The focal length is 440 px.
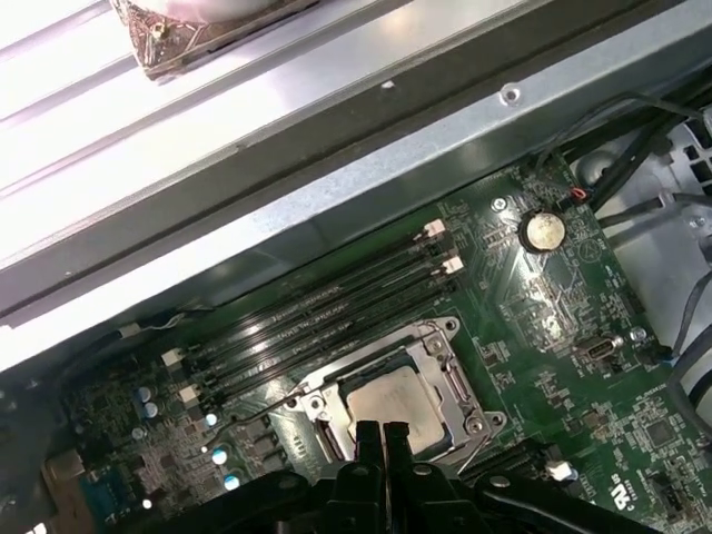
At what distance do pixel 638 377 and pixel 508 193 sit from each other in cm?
12.0

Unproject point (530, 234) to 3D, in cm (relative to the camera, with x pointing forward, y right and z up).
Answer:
(23.1, 9.3, 2.0)

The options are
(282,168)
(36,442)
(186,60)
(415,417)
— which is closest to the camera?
(282,168)

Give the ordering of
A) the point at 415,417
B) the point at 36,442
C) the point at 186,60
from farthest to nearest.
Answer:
the point at 186,60
the point at 415,417
the point at 36,442

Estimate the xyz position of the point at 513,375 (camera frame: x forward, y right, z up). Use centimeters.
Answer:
(23.4, 8.5, -5.5)

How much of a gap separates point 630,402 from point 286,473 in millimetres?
204

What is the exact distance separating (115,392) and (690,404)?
0.998 ft

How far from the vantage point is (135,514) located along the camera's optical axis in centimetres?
22.9

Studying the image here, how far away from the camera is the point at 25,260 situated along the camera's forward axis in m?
0.089

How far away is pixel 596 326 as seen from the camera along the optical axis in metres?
0.234

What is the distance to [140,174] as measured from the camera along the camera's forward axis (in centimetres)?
26.6

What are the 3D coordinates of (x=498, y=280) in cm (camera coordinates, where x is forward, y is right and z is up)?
(23.6, 7.8, -0.5)

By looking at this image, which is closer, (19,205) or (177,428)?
(177,428)

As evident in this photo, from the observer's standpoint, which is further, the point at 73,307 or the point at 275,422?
the point at 275,422

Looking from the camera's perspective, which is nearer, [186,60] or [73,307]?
[73,307]

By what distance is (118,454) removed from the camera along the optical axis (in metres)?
0.236

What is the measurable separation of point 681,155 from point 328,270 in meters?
0.206

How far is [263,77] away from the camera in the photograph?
26.7cm

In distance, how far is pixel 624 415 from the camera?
23.2cm

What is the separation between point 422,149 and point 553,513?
8.4 centimetres

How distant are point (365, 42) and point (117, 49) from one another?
154 mm

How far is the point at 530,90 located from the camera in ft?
0.294

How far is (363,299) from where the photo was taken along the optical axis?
235 mm
